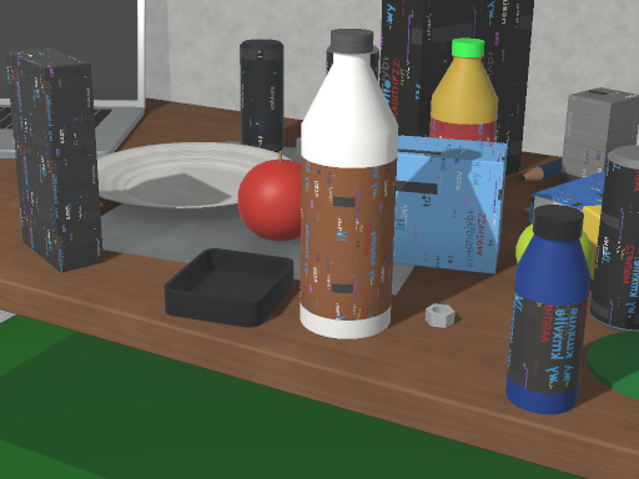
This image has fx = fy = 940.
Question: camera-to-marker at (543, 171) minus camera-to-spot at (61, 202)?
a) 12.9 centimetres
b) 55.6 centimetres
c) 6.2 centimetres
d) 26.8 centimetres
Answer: d

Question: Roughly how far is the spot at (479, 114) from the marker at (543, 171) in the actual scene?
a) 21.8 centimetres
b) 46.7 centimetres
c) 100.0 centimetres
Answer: a

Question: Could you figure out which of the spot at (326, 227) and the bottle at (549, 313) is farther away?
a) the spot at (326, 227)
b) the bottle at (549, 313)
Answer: a

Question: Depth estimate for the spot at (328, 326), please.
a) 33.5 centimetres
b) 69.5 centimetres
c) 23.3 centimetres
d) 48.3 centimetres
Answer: b

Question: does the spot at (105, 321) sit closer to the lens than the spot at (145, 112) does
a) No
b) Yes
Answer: b

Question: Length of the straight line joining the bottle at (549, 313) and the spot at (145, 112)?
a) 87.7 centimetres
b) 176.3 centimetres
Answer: a

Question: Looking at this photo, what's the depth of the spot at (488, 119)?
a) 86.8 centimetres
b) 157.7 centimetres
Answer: a

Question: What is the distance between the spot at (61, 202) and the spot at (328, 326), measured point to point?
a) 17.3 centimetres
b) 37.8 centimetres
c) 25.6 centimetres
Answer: c

